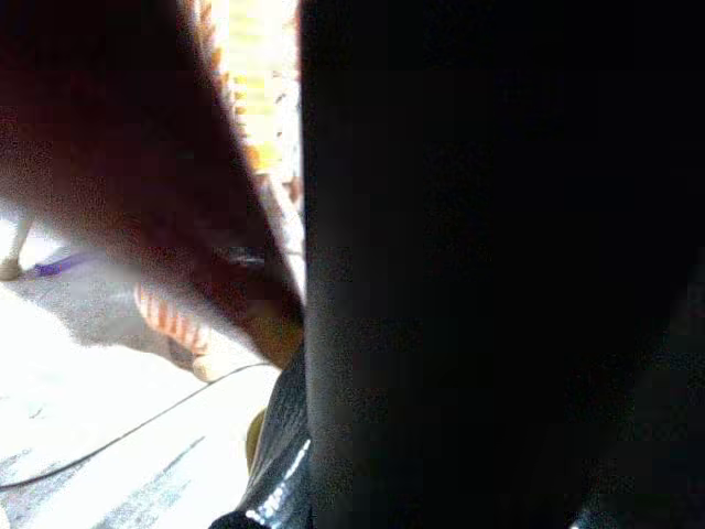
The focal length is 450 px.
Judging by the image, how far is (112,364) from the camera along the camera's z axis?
2.989ft

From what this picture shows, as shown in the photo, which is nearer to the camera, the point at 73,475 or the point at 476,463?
the point at 476,463

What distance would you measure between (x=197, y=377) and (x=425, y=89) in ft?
3.152

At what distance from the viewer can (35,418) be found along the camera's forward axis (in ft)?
2.623

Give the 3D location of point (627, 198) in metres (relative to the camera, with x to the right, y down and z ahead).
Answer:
(0.032, -0.007, 0.051)

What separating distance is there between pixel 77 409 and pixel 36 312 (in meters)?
0.298

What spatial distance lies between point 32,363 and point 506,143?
3.538ft

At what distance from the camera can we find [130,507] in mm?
711

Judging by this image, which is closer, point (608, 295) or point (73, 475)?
point (608, 295)

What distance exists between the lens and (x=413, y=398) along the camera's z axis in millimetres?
60

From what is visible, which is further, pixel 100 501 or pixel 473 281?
pixel 100 501

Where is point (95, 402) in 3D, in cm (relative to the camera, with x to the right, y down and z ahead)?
(-48.0, 27.2, 83.8)

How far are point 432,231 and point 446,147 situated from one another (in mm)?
10

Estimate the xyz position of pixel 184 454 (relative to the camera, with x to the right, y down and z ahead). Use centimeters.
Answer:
(-29.4, 34.7, 78.7)

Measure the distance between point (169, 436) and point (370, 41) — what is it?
90.0 centimetres

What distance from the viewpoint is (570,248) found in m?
0.052

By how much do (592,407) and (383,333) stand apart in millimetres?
28

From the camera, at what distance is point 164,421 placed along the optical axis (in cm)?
82.9

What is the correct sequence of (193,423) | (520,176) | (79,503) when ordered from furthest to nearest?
(193,423) → (79,503) → (520,176)

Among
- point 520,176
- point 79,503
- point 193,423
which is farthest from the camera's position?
point 193,423

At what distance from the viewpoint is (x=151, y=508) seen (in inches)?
28.11

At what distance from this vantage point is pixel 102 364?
90.5 cm

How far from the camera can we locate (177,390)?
2.902 feet
